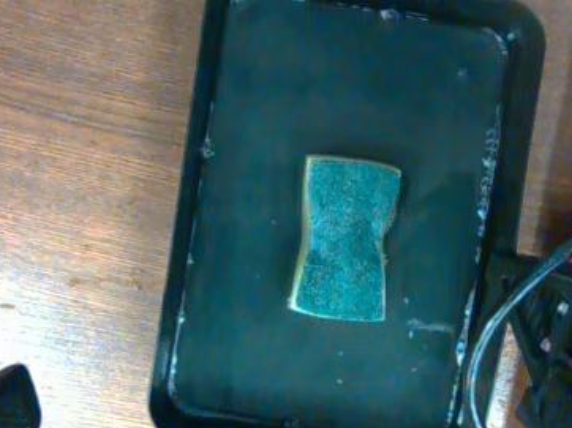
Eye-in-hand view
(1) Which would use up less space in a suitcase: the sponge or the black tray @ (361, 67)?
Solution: The sponge.
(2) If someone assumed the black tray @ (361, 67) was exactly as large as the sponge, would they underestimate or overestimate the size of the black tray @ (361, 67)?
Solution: Underestimate.
